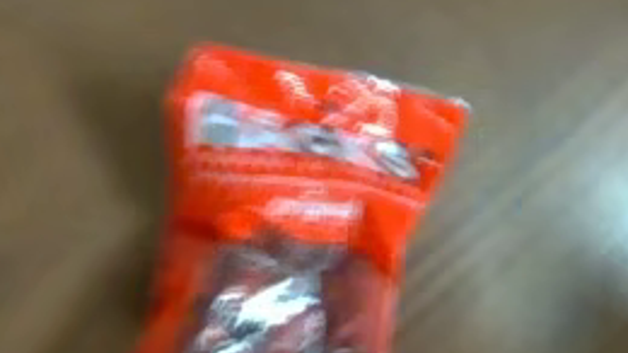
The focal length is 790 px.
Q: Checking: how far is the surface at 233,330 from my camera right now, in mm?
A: 283 millimetres.
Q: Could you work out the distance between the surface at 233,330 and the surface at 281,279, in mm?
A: 26 millimetres.
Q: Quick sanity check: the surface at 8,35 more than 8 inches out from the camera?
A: Yes.
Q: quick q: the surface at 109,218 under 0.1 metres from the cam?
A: No.
